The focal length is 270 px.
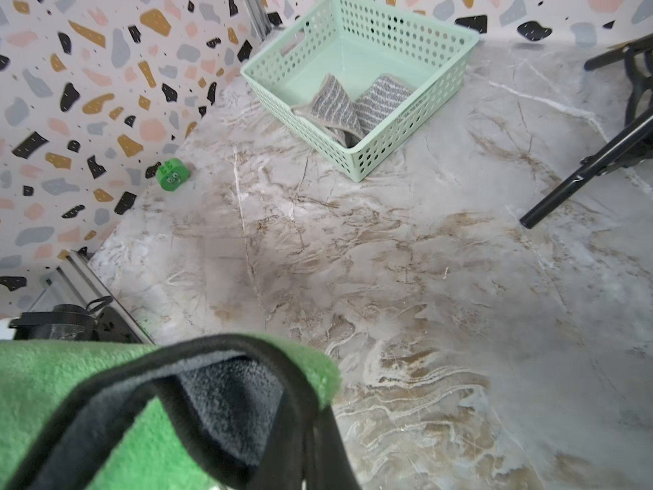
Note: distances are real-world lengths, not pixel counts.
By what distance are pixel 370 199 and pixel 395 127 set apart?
0.103 meters

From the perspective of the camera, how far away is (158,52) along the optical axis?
57.4 centimetres

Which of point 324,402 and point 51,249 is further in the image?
point 51,249

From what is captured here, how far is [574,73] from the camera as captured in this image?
43.5cm

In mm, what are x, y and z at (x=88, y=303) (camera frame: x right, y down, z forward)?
(-458, 105, 491)

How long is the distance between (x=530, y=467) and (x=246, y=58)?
0.936 m

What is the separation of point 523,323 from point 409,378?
0.138 meters

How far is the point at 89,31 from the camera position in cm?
47.2

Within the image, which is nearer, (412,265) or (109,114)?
(412,265)

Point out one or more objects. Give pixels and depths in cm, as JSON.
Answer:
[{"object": "green toy block", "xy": [173, 174], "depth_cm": 53.8}, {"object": "dishcloth", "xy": [4, 402], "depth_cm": 11.8}]

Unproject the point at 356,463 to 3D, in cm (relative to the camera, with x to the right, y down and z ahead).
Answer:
(3.2, 22.3, 30.6)

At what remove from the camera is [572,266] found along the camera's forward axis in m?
0.336

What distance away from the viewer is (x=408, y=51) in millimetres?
506

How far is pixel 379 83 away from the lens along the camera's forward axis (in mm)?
489

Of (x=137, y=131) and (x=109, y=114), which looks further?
(x=137, y=131)

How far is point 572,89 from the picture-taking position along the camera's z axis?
1.397ft

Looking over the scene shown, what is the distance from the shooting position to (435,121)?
46.4 cm

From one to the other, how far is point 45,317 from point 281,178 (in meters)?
0.378
